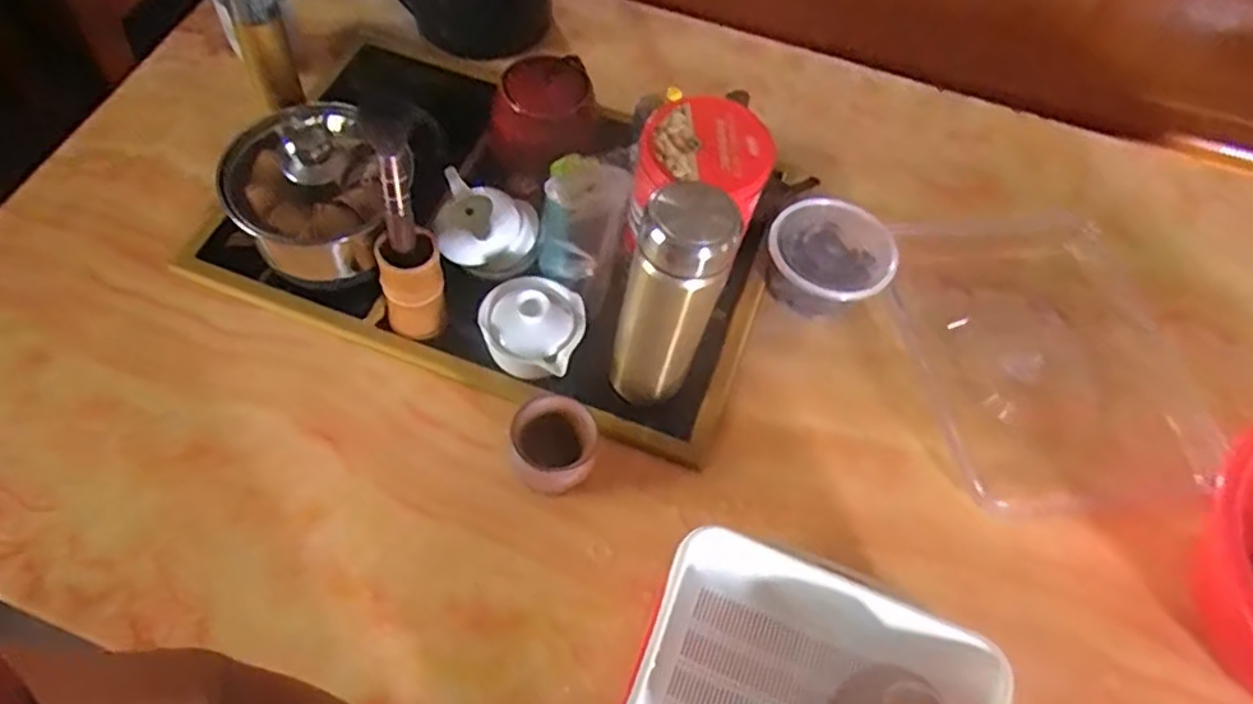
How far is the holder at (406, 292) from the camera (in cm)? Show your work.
Opposite edges: (416, 229), (435, 338)
Actual span ≈ 9.1 cm
Span in pixels = sqrt((435 - 416)^2 + (338 - 229)^2) = 111 px
Focal length ≈ 750 px
Distance = focal length * actual span / span in pixels = 750 * 9.1 / 111 = 61.5 cm
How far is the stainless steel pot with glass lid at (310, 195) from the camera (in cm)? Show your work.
Opposite edges: (311, 103), (311, 289)
Actual span ≈ 15.2 cm
Span in pixels = 289 - 103 = 186 px
Distance = focal length * actual span / span in pixels = 750 * 15.2 / 186 = 61.3 cm
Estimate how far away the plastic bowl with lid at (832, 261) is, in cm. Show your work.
Opposite edges: (767, 252), (899, 252)
Actual span ≈ 12.0 cm
Span in pixels = 899 - 767 = 132 px
Distance = focal length * actual span / span in pixels = 750 * 12.0 / 132 = 68.2 cm
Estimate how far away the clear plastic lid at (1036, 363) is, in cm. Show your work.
Opposite edges: (894, 228), (1209, 488)
Actual span ≈ 37.0 cm
Span in pixels = sqrt((1209 - 894)^2 + (488 - 228)^2) = 408 px
Distance = focal length * actual span / span in pixels = 750 * 37.0 / 408 = 68.0 cm
